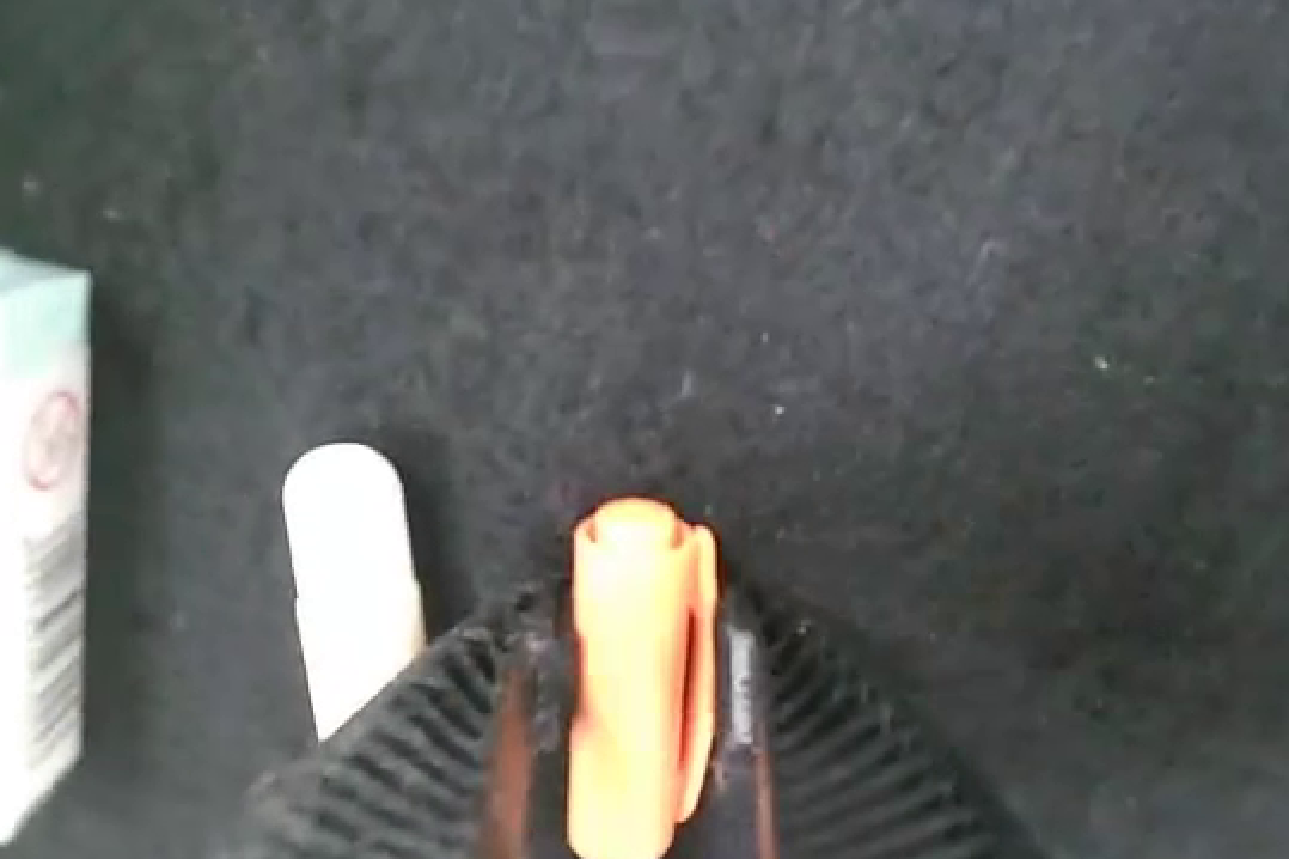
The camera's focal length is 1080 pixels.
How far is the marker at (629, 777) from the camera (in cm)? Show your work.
Actual size: about 1.6 cm
Edges: (570, 776), (704, 779)
Apparent size = sqrt((704 - 570)^2 + (779 - 776)^2) = 134 px
Distance from the camera = focal length * actual size / apparent size = 1080 * 1.6 / 134 = 12.9 cm
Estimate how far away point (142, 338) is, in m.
0.118
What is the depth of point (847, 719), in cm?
10.4
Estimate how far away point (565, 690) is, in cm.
11.8
